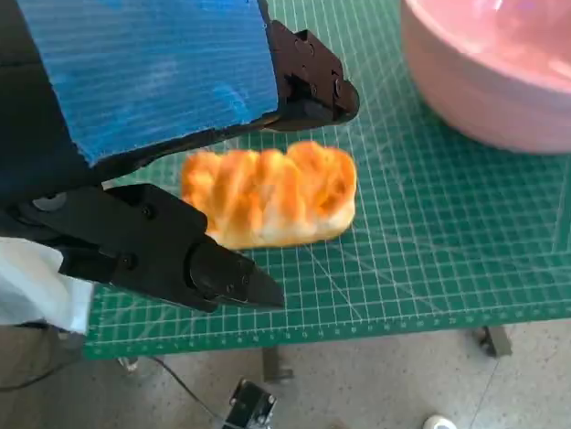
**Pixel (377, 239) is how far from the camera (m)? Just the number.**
0.235

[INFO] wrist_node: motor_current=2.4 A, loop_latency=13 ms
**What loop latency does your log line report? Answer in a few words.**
13 ms

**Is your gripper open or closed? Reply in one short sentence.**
My gripper is open.

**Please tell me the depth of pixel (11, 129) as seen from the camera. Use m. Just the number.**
0.050

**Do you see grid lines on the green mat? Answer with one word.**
Yes

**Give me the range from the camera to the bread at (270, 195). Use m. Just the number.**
0.200

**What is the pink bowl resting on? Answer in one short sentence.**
The pink bowl is on the green cutting mat.

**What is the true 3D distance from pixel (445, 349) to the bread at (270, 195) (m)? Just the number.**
0.782

